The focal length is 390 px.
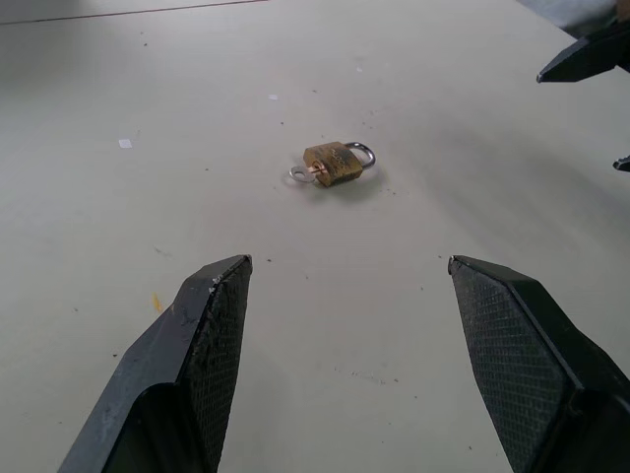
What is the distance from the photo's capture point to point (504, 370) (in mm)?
73

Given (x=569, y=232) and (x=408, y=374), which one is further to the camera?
(x=569, y=232)

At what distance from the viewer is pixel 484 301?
83 mm

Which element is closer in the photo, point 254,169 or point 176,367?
point 176,367

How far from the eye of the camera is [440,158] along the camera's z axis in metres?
0.250

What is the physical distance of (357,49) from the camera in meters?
0.304

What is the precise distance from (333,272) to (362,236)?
0.030 metres

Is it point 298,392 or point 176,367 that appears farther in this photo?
point 298,392

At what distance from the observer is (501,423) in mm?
74

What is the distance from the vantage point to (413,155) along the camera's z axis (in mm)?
242

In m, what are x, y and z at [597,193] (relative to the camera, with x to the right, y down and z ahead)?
(0.202, -0.032, 0.275)

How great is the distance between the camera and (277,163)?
0.647 feet

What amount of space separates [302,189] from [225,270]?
0.112m

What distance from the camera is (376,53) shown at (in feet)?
1.018

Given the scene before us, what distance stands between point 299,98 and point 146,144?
0.104 metres

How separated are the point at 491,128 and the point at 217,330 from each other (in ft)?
0.940

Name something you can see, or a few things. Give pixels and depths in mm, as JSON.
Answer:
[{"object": "key", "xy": [298, 175], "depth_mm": 196}]

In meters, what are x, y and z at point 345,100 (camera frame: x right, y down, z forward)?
(0.020, -0.092, 0.257)
